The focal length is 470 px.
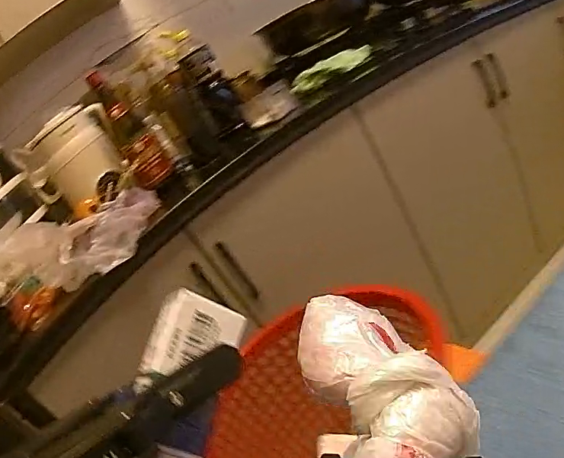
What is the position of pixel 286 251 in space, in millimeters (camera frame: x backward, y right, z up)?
(-877, 8, -41)

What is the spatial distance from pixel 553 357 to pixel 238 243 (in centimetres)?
65.4

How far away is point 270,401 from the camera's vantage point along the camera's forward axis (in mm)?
405

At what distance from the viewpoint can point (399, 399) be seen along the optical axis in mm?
107

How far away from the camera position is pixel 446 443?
0.098 m

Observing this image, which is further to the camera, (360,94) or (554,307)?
(360,94)

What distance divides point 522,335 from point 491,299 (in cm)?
102.6

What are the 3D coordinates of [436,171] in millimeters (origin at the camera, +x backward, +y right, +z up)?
(-1015, 339, 140)

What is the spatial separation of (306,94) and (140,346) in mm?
579

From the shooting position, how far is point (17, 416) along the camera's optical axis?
0.686 m

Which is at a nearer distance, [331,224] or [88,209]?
[88,209]

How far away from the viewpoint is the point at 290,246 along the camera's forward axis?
0.880 m

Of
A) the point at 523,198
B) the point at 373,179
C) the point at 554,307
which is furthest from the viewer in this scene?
the point at 523,198

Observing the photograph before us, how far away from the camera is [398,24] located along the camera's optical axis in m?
1.099

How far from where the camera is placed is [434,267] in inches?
41.60

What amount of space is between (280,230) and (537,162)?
80.6cm

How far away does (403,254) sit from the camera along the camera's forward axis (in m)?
1.006
